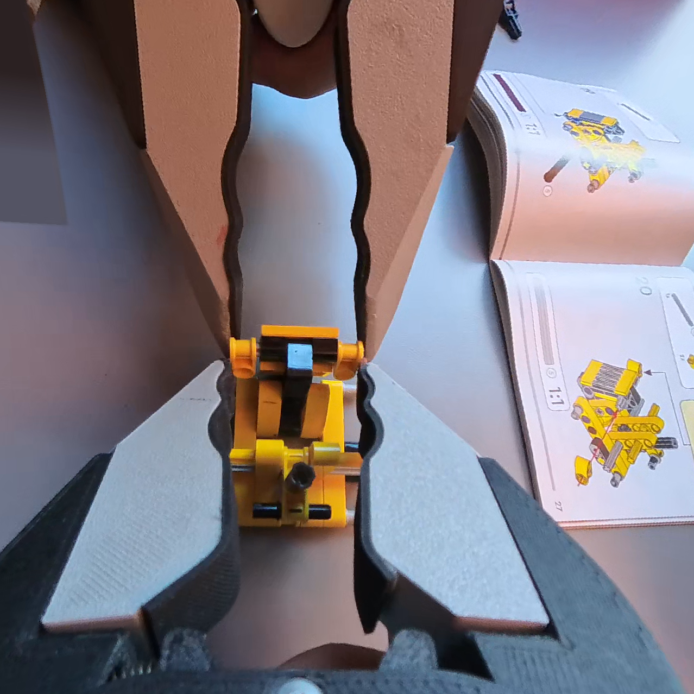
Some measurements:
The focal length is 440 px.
the surface at (131,100) depth (centimeters): 11.3
the surface at (338,90)/the surface at (180,609) closer to camera: surface at (180,609)
depth diff the surface at (505,260) - the surface at (355,155) (centimeters): 9.1
